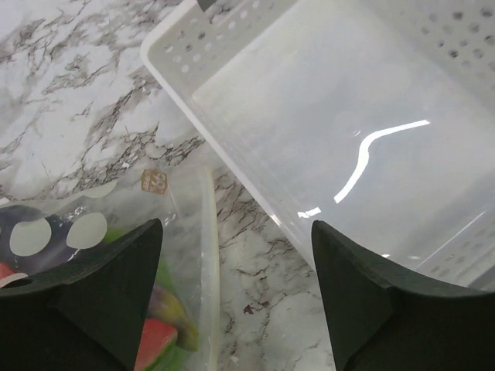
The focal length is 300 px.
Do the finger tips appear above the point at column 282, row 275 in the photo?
yes

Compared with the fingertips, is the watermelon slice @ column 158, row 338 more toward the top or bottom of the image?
bottom

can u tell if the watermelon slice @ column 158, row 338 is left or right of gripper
left

